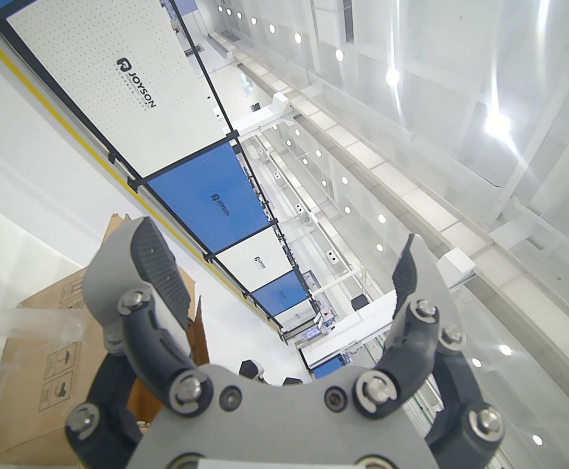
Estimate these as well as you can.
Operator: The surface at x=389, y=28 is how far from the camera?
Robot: 412.0 cm.
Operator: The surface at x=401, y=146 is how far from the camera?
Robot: 557.3 cm.
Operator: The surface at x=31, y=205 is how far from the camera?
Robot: 120.3 cm.
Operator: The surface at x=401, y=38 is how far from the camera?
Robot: 407.4 cm.
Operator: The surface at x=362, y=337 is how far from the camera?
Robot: 576.4 cm.
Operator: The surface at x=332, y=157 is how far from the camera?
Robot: 707.3 cm.
